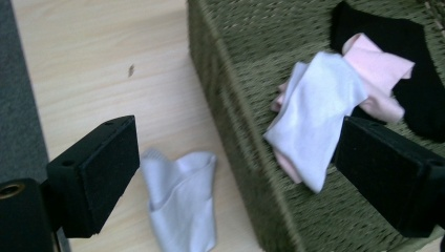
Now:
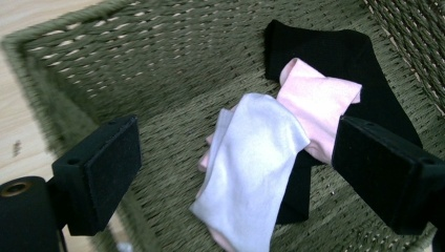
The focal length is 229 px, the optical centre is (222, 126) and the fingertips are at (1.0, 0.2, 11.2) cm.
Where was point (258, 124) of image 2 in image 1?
[328, 75]
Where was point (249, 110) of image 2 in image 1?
[322, 63]
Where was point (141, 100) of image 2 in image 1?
[228, 49]
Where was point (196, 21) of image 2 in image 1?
out of view
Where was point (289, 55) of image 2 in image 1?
[352, 31]
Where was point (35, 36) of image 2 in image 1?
out of view
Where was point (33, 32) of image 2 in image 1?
out of view
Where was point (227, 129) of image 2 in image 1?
[302, 76]
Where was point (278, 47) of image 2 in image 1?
[344, 24]
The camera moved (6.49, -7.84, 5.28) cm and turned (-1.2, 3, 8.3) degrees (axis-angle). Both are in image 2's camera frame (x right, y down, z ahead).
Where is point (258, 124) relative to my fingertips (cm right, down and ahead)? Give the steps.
Match in image 1: (328, 75)
Lens distortion: small
Without the rotation = (328, 75) rotated by (1.2, -3, -8.3) degrees = (306, 57)
Shift in y = 57 − 124 = -67 px
Pixels from centre = 57 − 126 = -69 px
Depth = (focal length × move down − pixels from centre × move ahead) ÷ shift = (229 × (-7.84) − (-69) × 5.28) ÷ (-67) = (-1795.36 − (-364.32)) ÷ (-67) = -1431.04 ÷ (-67) = 21.4 cm
Right of the camera = (x − centre x) × depth ÷ focal length = (258 − 222) × 21.4 ÷ 229 = 3.4 cm
Down from the camera = (y − centre y) × depth ÷ focal length = (124 − 126) × 21.4 ÷ 229 = -0.2 cm
From the fingertips = (right, down, depth) − fingertips = (3.4, -0.2, 21.4) − (1.0, 0.2, 11.2) = (2.4, -0.4, 10.2) cm
If I closed now, would that point be between the fingertips? no
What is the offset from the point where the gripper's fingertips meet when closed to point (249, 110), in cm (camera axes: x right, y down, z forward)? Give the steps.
Match in image 1: (322, 63)
Lens distortion: small
Without the rotation = (322, 63) rotated by (1.2, -3, -8.3) degrees = (298, 46)
Shift in y = 46 − 110 = -64 px
Pixels from centre = 46 − 126 = -80 px
Depth = (focal length × move down − pixels from centre × move ahead) ÷ shift = (229 × (-7.84) − (-80) × 5.28) ÷ (-64) = (-1795.36 − (-422.4)) ÷ (-64) = -1372.96 ÷ (-64) = 21.5 cm
Right of the camera = (x − centre x) × depth ÷ focal length = (249 − 222) × 21.5 ÷ 229 = 2.5 cm
Down from the camera = (y − centre y) × depth ÷ focal length = (110 − 126) × 21.5 ÷ 229 = -1.5 cm
From the fingertips = (right, down, depth) − fingertips = (2.5, -1.5, 21.5) − (1.0, 0.2, 11.2) = (1.5, -1.7, 10.3) cm
If I closed now, would that point be between the fingertips? no
